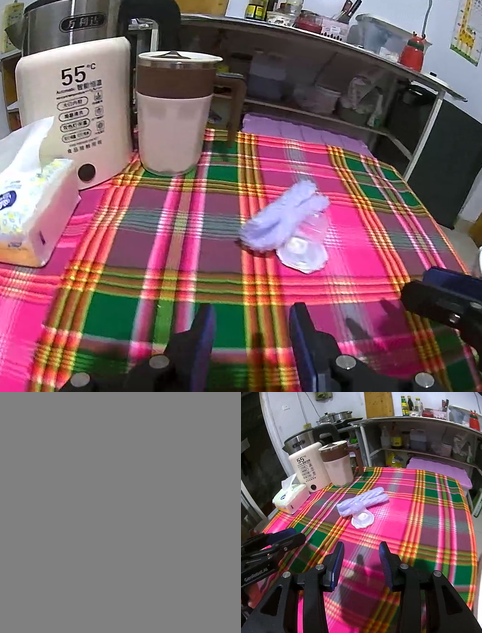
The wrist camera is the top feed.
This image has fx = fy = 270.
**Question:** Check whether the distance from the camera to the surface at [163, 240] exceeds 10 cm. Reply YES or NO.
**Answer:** YES.

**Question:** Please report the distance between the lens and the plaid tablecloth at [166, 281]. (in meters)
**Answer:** 0.186 m.

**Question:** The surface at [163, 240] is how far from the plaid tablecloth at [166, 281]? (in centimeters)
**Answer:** 4.3 cm.

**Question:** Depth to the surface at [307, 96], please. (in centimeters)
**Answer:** 107.7 cm.

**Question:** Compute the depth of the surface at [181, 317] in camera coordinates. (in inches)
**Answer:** 6.5 in.

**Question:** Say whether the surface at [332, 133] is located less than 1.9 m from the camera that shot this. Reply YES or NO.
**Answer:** YES.

